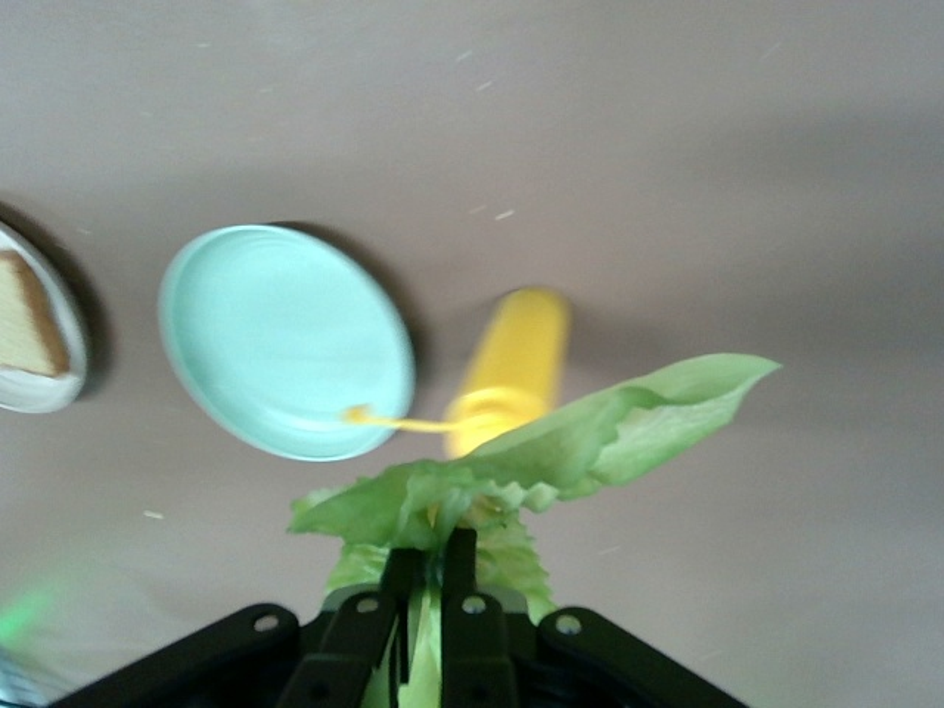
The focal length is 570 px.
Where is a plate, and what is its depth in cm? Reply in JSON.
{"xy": [283, 338], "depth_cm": 44.5}
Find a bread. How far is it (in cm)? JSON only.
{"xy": [31, 339], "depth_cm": 48.4}
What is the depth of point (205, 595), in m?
0.64
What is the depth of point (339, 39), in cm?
33.9
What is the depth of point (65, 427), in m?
0.56
